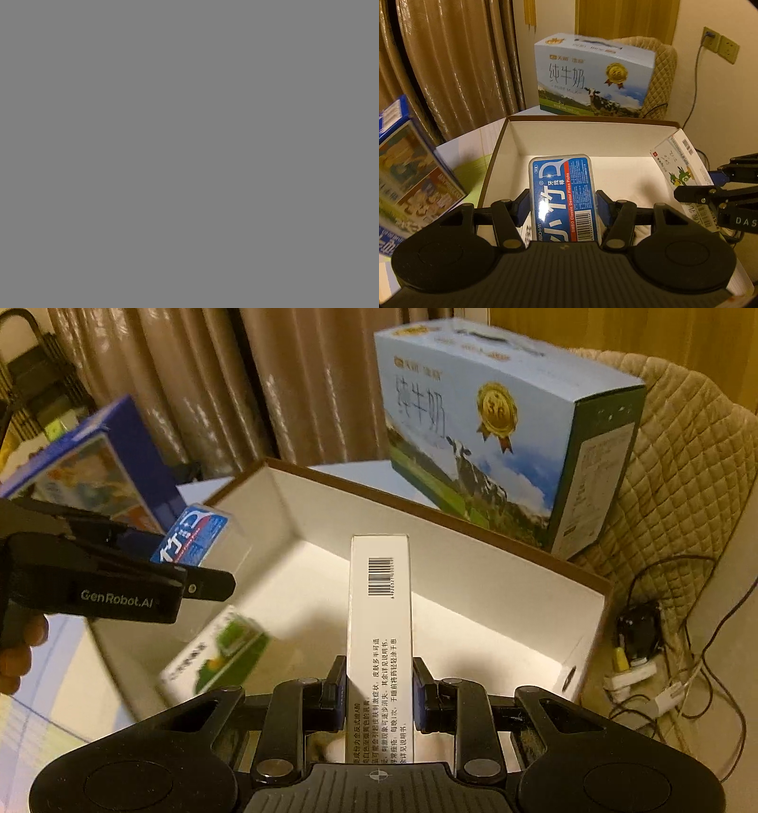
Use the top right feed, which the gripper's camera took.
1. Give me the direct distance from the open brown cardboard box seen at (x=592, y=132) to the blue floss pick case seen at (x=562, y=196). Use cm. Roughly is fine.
22 centimetres
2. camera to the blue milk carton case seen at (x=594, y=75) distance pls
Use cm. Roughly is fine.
35 centimetres
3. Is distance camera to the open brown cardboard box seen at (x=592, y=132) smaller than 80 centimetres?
yes
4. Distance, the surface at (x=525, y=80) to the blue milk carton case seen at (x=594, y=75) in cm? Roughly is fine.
93 centimetres
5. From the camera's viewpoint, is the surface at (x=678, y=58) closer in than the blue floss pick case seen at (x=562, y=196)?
no
